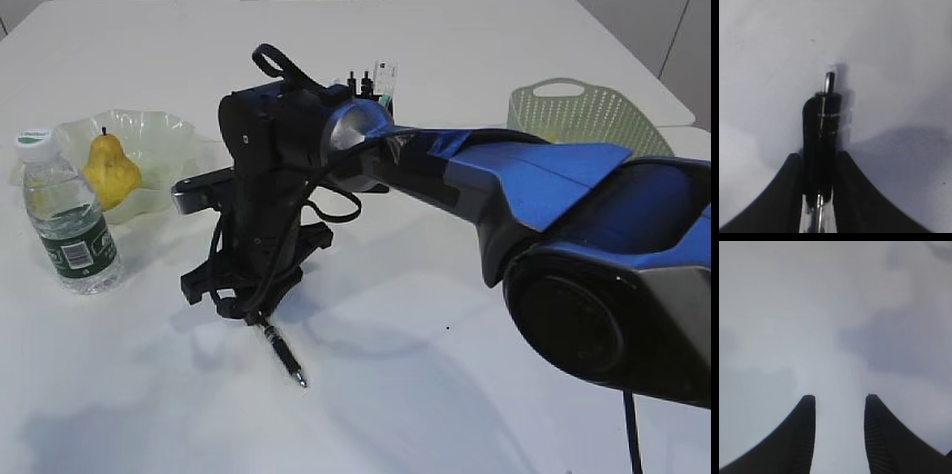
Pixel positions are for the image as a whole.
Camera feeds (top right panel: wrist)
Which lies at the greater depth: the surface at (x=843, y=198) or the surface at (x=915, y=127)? surface at (x=915, y=127)
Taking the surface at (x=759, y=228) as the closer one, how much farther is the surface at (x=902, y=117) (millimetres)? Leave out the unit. 49
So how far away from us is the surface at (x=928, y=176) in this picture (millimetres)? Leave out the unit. 120
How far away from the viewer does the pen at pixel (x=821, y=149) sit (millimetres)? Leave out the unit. 110
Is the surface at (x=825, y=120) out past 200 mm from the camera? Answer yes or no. No
